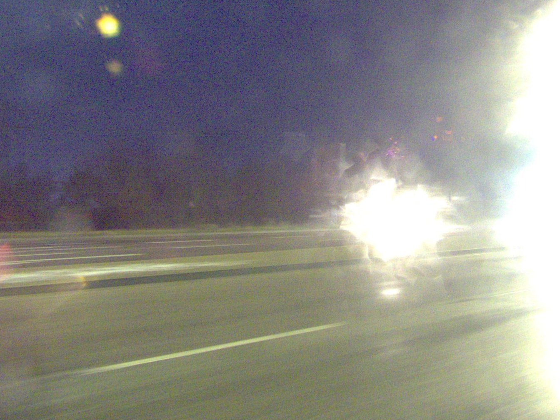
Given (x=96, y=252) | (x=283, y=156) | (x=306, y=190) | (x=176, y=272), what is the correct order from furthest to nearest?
(x=283, y=156)
(x=306, y=190)
(x=96, y=252)
(x=176, y=272)

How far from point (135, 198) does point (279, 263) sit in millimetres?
23667

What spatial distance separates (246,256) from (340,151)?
920 inches

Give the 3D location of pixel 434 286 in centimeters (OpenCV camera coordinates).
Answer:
(264, 126, 718)

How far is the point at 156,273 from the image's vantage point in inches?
292

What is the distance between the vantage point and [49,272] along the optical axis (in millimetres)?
7013

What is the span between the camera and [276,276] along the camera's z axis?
26.2ft

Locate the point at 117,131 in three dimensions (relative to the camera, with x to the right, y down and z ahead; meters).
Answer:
(-14.35, -6.70, 35.55)

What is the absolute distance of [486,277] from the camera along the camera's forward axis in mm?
8103

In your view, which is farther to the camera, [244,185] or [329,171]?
[244,185]

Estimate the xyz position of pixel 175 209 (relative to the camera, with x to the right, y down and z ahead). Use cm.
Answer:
(-803, -3, 3120)

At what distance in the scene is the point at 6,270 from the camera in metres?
7.05

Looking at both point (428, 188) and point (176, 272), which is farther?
point (428, 188)

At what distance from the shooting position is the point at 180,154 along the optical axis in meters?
31.2

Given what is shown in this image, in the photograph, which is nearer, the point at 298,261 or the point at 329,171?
the point at 298,261

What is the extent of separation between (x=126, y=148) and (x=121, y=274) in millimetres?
33666

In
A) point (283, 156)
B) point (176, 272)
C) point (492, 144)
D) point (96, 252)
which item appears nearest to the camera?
point (176, 272)

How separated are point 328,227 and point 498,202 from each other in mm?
30024

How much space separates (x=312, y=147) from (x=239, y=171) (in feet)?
22.6

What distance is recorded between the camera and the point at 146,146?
121ft

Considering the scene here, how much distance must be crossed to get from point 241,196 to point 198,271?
26.5 metres

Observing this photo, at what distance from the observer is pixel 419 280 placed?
25.3 ft

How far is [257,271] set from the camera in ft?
27.4
